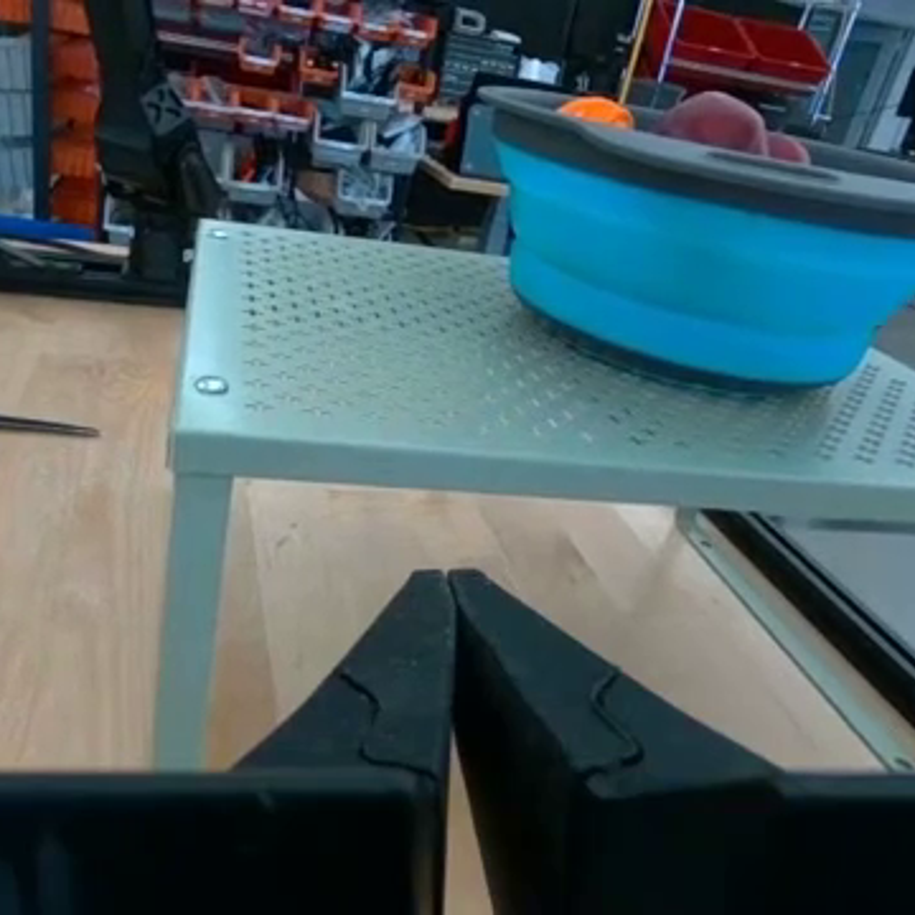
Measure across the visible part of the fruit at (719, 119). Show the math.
Physical size ≈ 3.5 cm
Edge pixels: (672, 109), (767, 130)
Size in pixels = √((767 - 672)² + (130 - 109)²) = 97 px
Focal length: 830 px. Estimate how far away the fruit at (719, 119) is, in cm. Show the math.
Distance from the camera = focal length · physical size / size in pixels = 830 · 3.5 / 97 = 29.9 cm
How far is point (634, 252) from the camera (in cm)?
26.3
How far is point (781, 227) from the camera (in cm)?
23.2
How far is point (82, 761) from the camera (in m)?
0.296
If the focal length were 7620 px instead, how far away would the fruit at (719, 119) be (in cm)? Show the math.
Distance from the camera = focal length · physical size / size in pixels = 7620 · 3.5 / 97 = 274.9 cm
